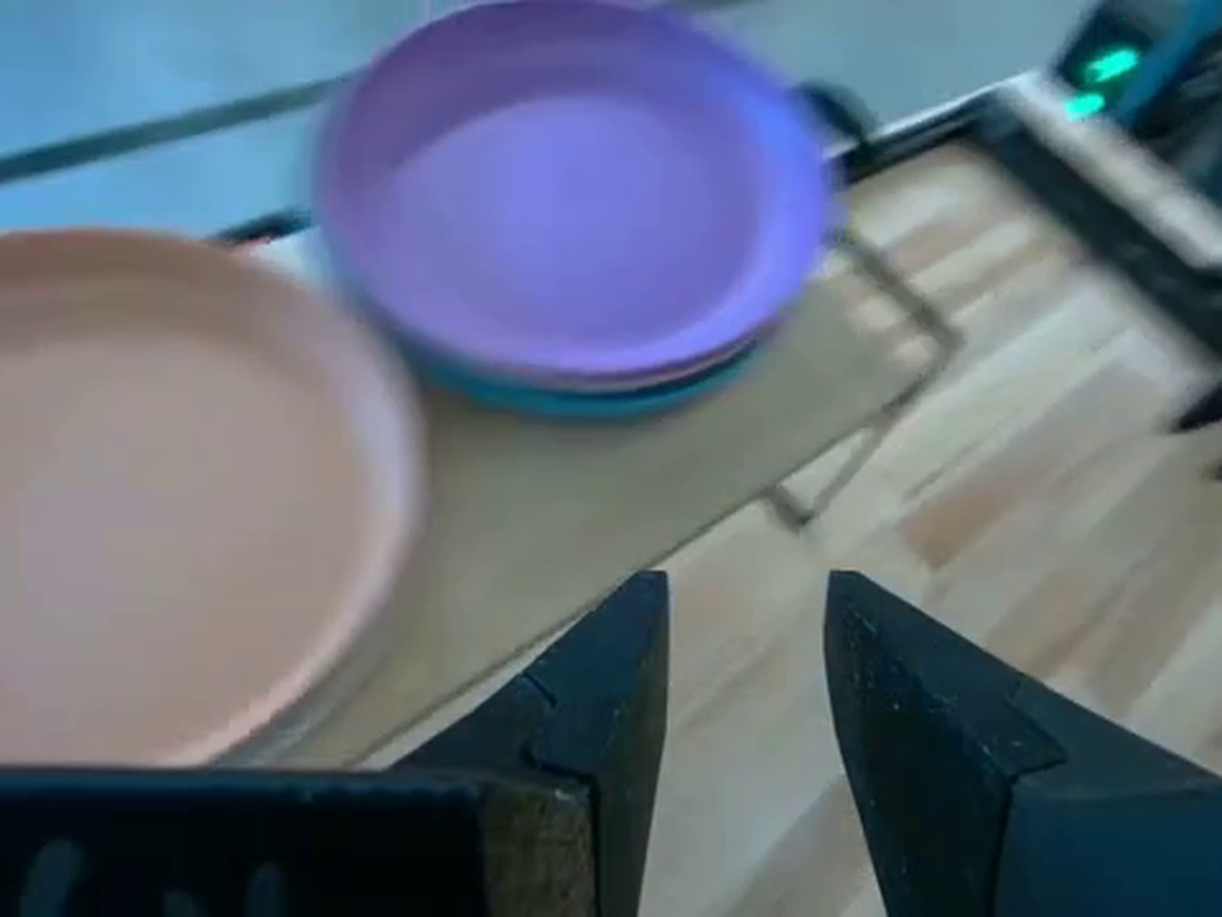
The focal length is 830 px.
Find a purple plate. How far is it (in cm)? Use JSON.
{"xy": [571, 187], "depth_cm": 33.2}
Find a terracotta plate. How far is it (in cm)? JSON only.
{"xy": [143, 419], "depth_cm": 27.8}
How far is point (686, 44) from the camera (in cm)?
35.4
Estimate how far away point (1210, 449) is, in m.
0.626
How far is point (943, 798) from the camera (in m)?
0.070
